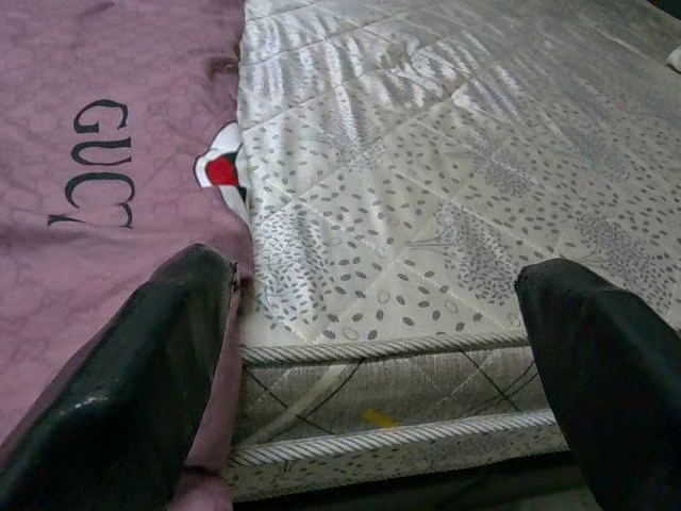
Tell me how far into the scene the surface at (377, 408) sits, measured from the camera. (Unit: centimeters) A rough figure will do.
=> 29 centimeters.
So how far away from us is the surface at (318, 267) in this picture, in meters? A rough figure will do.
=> 0.32 meters.
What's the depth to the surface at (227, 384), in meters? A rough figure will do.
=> 0.24 meters.
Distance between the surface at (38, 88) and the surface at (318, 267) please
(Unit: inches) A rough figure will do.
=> 11 inches.
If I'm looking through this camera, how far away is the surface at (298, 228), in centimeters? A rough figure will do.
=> 34 centimeters.
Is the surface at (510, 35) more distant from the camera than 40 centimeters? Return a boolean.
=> True
